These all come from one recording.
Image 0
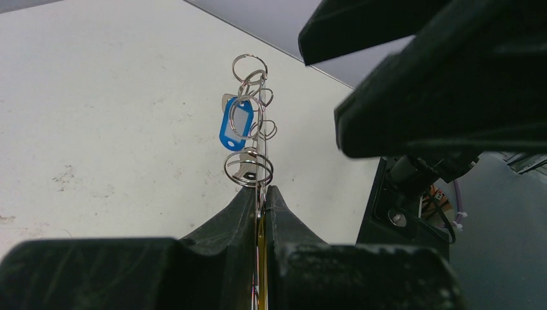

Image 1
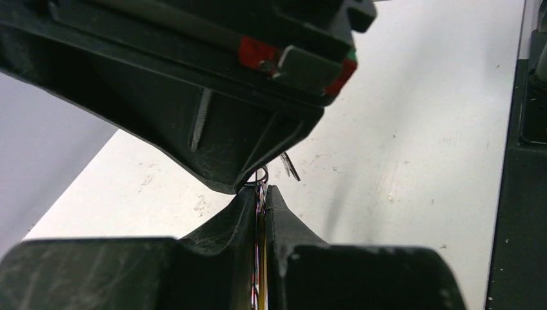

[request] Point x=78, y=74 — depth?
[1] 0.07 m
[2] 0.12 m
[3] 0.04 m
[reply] 1
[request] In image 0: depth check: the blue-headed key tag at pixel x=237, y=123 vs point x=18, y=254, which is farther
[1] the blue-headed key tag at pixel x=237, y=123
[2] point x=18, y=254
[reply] 1
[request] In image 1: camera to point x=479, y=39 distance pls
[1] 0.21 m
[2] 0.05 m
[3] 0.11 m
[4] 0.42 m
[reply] 4
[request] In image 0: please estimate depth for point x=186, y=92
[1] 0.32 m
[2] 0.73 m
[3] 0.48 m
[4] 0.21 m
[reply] 3
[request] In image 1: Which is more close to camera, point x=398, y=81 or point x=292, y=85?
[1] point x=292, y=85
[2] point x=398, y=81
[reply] 1
